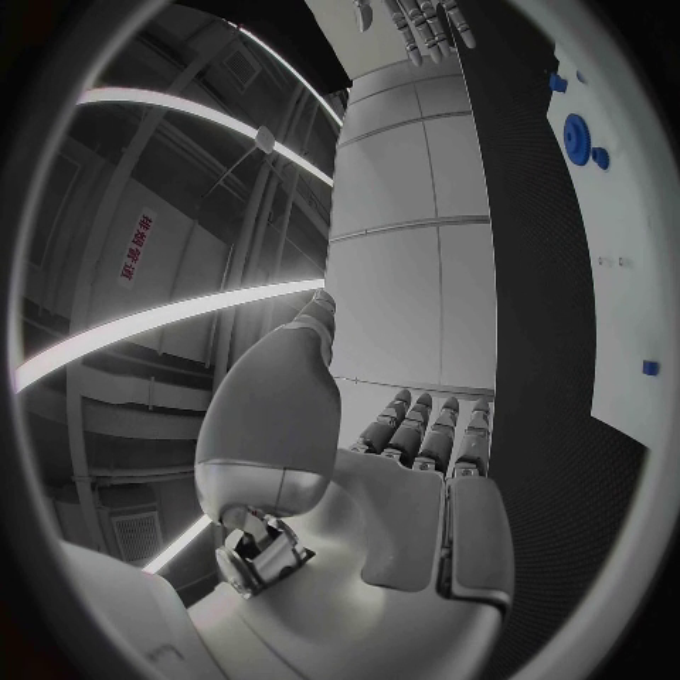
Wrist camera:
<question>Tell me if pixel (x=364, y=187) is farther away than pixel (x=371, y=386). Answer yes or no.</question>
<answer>yes</answer>
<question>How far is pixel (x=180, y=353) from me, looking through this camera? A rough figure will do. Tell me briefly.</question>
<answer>The picture puts pixel (x=180, y=353) at a depth of 150 cm.</answer>
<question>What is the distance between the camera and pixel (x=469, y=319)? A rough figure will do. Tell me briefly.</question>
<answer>The camera sees pixel (x=469, y=319) at a depth of 87 cm.</answer>
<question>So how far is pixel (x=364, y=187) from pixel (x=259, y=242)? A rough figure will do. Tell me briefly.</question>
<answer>Pixel (x=364, y=187) and pixel (x=259, y=242) are 134 cm apart.</answer>
